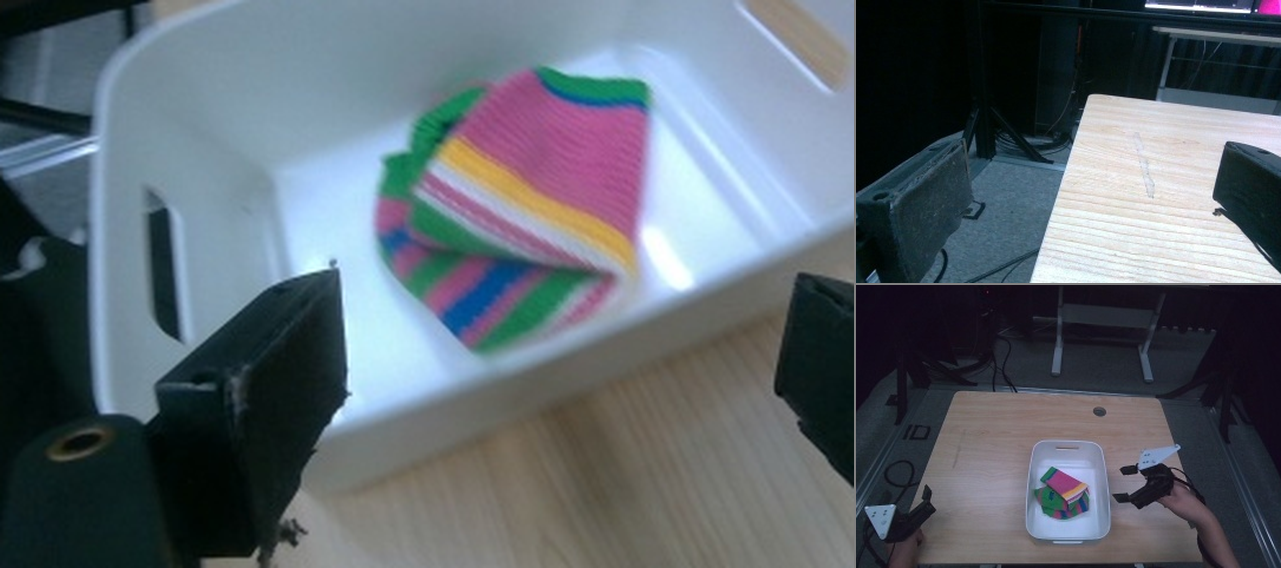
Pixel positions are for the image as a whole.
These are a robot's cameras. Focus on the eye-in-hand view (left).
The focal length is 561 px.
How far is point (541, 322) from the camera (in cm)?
24.4
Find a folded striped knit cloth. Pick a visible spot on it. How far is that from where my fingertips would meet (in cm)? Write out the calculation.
Where the fingertips would meet: at (550, 310), depth ≈ 11.2 cm
Folded striped knit cloth: at (528, 206), depth ≈ 24.3 cm
Forward = object depth - fingertip depth = 24.3 - 11.2 = 13.1 cm
Right of the fingertips ≈ 0.1 cm
Down from the fingertips ≈ -3.7 cm
Straight-line distance = √(forward² + right² + down²) = √(13.1² + 0.1² + (-3.7)²) = 13.6 cm
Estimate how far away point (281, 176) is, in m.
0.306
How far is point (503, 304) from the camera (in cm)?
24.8
